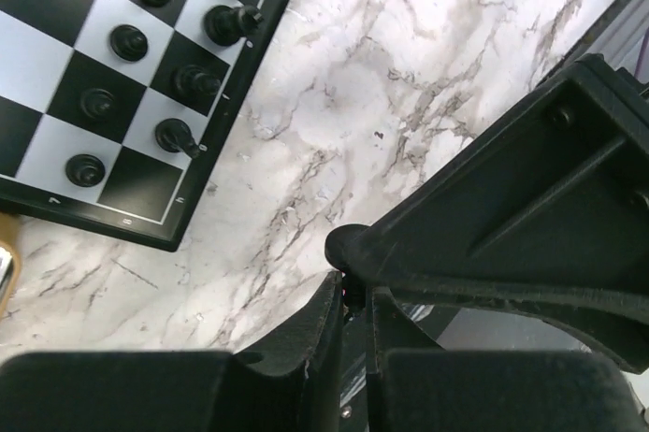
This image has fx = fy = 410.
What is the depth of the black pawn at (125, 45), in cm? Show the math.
Actual size ≈ 1.5 cm
Edge pixels: (117, 54), (140, 31)
Apparent size = sqrt((140 - 117)^2 + (54 - 31)^2) = 33 px
Depth = focal length * actual size / apparent size = 410 * 1.5 / 33 = 18.6 cm
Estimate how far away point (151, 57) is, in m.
0.20
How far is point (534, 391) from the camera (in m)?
0.03
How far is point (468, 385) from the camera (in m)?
0.03
